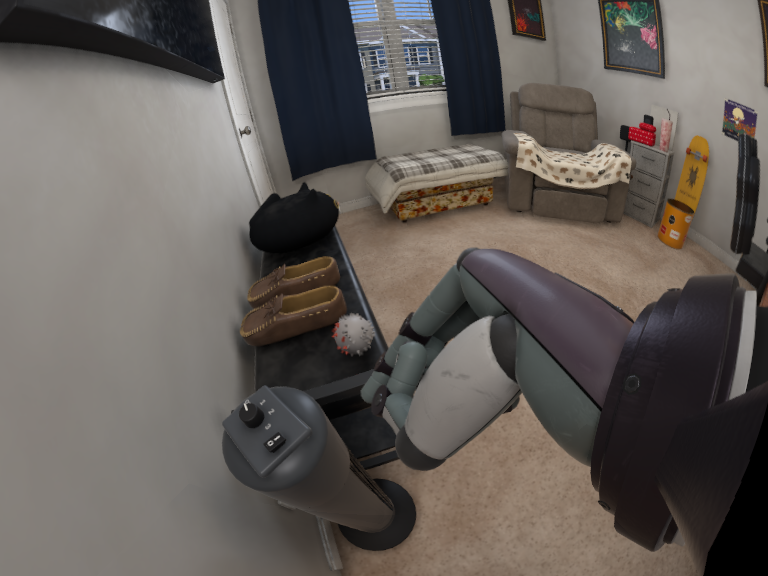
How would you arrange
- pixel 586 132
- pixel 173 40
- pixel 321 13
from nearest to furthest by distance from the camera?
pixel 173 40, pixel 321 13, pixel 586 132

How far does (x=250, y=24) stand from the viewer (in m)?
1.350

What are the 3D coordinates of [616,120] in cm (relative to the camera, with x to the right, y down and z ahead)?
(224.4, -161.6, 181.1)

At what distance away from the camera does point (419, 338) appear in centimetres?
16.2

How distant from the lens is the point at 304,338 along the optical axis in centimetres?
65.7

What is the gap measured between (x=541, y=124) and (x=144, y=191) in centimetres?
269.2

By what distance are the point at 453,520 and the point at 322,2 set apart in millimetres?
2912

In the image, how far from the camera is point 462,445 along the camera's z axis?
8.8cm

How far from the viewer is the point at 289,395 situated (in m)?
0.303

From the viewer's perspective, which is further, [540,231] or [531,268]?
[540,231]

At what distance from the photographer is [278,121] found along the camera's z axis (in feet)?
6.221

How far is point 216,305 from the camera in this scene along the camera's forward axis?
0.594 metres

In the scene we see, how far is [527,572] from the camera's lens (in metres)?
0.458

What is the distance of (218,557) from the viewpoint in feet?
0.732

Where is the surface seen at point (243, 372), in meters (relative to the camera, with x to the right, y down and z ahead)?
(-0.342, 0.206, 0.626)

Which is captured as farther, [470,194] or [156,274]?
[470,194]

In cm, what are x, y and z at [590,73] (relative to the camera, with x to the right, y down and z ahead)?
(207.4, -215.5, 179.7)

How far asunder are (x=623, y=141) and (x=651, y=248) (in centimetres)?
123.0

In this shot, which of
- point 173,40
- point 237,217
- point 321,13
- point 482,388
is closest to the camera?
point 482,388

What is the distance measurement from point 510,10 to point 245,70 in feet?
8.184

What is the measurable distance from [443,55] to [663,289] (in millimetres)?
2364

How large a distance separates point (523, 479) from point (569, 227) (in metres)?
1.792

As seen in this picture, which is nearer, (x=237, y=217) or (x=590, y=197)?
(x=237, y=217)
